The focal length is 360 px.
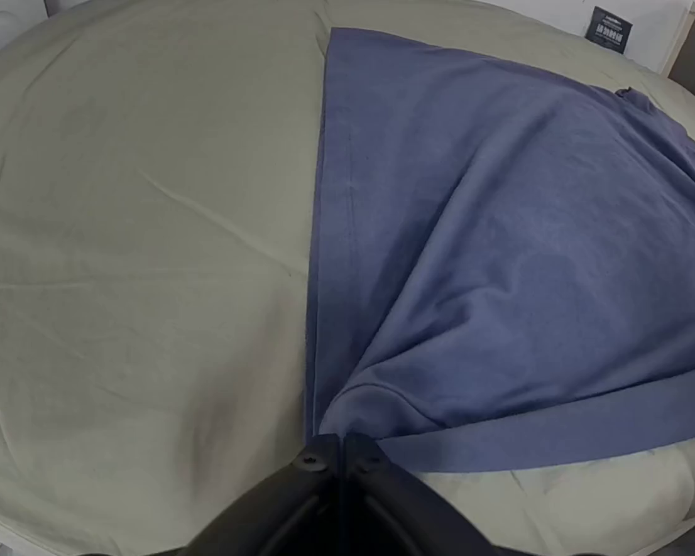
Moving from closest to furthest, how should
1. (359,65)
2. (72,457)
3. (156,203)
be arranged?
(72,457) → (156,203) → (359,65)

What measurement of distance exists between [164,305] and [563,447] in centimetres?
21.7

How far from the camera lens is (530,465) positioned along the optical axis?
137 mm

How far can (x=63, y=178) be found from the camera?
22.5 centimetres

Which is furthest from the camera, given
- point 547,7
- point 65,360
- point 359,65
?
point 547,7

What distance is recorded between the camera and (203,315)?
17.4 cm

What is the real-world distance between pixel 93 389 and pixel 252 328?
0.297 ft

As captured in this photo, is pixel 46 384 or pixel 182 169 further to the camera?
pixel 182 169

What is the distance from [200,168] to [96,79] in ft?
0.909

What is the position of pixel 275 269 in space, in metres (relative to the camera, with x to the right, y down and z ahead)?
(-0.039, -0.005, 0.193)

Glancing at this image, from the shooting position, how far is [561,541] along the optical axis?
12.7 centimetres

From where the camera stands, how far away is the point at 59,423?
13.1 centimetres

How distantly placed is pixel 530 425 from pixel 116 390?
0.200 m

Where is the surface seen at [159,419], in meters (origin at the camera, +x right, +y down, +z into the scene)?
(-0.087, 0.066, 0.142)

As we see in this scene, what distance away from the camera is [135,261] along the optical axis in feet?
0.616

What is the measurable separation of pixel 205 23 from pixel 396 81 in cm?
35.0

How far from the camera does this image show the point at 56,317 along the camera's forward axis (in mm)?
162

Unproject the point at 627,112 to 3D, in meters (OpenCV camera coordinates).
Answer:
(0.384, -0.227, 0.358)

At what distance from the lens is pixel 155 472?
0.129 meters

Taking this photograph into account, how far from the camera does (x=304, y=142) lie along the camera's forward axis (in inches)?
10.20

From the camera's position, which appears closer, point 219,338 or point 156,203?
point 219,338

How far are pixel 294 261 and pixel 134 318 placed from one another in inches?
3.71
